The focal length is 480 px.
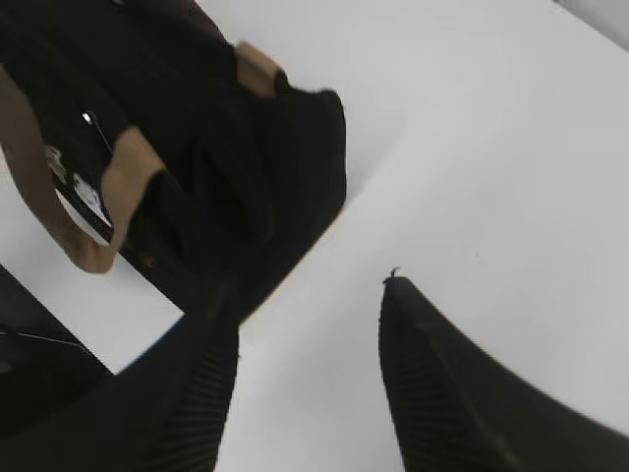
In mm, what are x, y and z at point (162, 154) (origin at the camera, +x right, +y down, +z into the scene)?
(-92, -38, 290)

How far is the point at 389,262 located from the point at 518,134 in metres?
0.184

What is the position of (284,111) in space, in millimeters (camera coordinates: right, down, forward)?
(-20, -65, 294)

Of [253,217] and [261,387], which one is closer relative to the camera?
[253,217]

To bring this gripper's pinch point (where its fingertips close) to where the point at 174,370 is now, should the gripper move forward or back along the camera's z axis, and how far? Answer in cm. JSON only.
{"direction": "back", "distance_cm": 4.3}

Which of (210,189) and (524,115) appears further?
(524,115)

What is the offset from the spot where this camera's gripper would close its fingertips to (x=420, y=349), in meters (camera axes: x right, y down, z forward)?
(0.020, -0.001, -0.031)

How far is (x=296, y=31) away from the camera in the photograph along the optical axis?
1.625 ft

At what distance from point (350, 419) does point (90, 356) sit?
0.212 meters

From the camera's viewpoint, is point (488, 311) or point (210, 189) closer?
point (210, 189)

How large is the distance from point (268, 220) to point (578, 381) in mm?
289

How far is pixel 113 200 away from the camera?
30.2cm

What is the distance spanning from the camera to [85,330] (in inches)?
15.40

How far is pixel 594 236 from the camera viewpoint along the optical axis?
0.439 m

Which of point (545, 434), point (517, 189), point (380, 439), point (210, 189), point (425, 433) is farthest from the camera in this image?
point (517, 189)

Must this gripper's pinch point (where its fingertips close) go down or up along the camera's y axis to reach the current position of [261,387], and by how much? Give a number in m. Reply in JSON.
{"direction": "down", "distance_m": 0.109}

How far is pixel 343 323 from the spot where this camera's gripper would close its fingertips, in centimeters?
28.9

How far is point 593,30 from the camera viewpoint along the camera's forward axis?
1.695ft

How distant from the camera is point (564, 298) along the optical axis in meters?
0.418

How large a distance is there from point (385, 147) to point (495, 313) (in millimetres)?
177

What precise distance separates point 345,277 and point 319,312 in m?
0.037

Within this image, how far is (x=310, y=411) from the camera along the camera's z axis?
1.246 feet

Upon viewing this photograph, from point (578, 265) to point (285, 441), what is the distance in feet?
0.954

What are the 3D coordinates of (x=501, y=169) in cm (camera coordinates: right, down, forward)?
(17.4, -4.6, 45.6)

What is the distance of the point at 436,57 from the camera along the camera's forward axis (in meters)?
0.493

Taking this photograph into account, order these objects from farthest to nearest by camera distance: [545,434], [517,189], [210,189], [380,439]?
1. [517,189]
2. [380,439]
3. [210,189]
4. [545,434]

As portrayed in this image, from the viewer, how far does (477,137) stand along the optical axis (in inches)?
18.32
